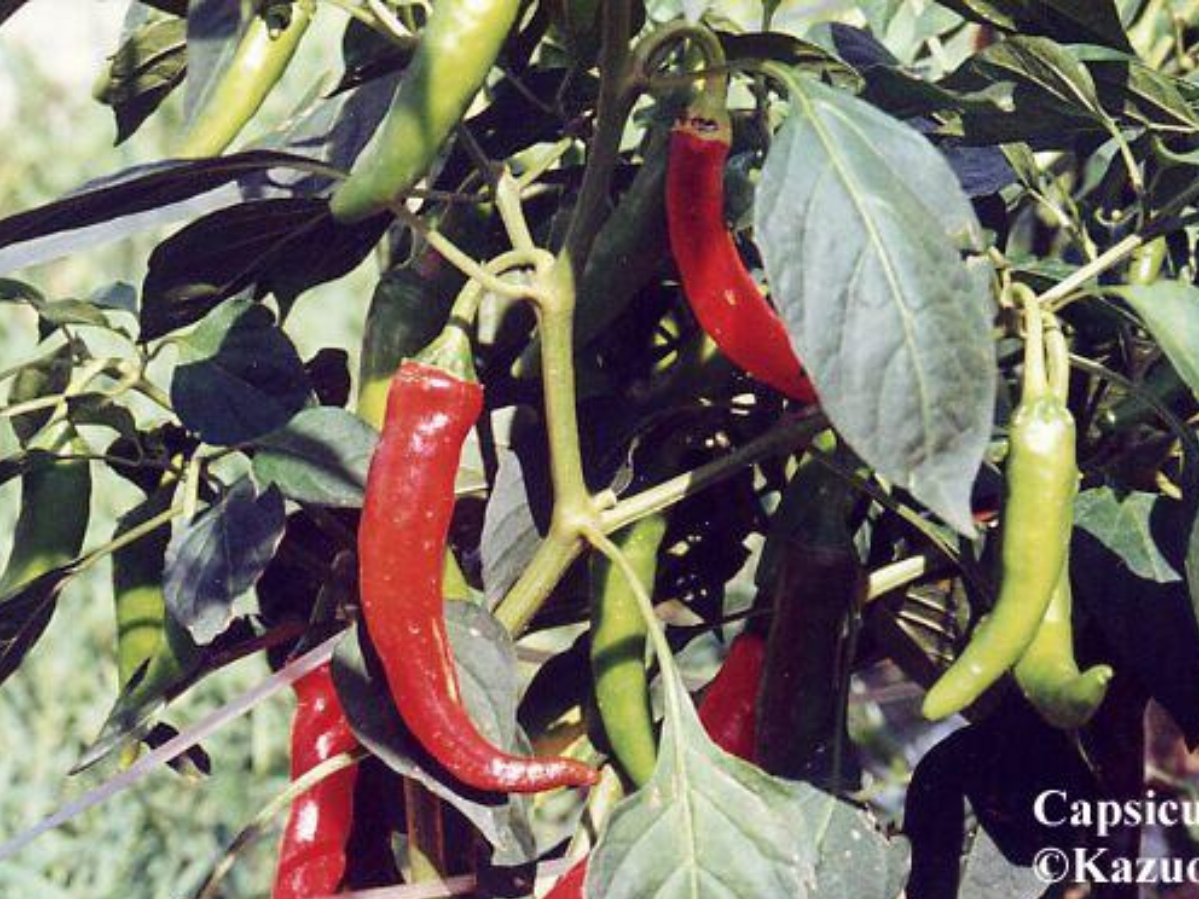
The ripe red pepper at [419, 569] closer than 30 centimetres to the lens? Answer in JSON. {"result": false}
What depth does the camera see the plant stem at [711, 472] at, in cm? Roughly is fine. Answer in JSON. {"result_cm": 62}
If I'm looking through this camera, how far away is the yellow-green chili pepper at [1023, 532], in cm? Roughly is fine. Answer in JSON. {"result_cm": 57}
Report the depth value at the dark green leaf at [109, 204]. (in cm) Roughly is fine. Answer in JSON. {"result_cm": 56}
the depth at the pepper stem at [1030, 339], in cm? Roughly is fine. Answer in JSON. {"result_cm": 57}
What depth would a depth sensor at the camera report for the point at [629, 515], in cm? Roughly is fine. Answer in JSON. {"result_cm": 62}
